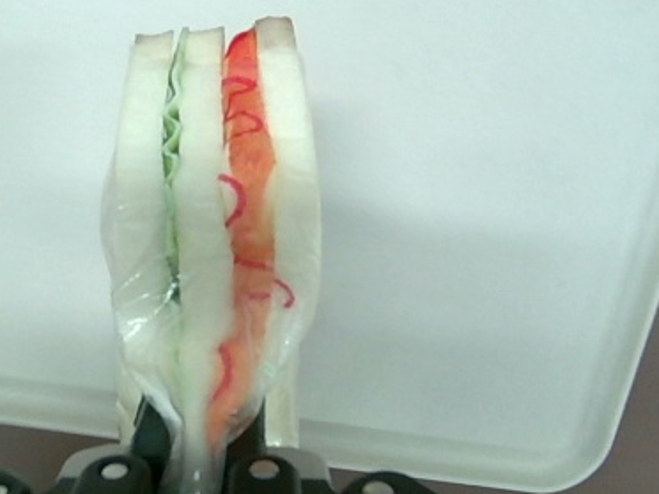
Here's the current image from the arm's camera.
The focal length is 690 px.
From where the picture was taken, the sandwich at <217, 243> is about 15 centimetres away.
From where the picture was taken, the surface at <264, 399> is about 15 centimetres away.
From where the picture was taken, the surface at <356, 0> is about 30 centimetres away.
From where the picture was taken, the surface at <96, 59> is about 29 centimetres away.
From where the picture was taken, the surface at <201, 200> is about 16 centimetres away.
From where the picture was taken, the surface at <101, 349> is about 32 centimetres away.
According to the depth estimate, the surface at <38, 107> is 29 centimetres from the camera.
